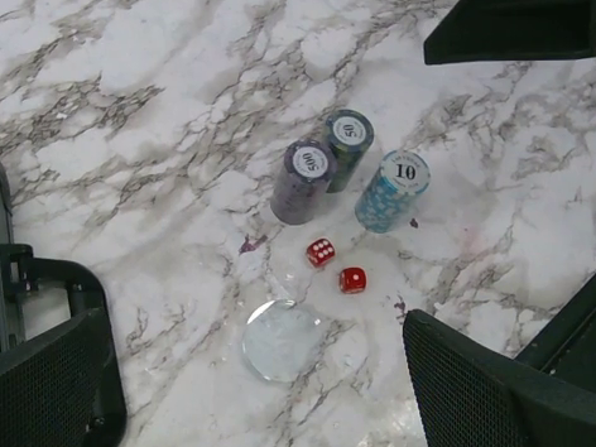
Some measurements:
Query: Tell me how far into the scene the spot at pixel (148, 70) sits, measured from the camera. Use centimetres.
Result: The camera is 45.9 centimetres from the spot at pixel (148, 70).
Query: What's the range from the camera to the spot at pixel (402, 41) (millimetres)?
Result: The depth is 538 millimetres.
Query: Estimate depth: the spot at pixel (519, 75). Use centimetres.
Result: Close to 55.2 centimetres.
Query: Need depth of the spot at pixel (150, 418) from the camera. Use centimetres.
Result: Depth: 33.5 centimetres.
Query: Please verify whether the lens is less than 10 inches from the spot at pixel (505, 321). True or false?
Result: False
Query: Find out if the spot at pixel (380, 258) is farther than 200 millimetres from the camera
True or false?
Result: True
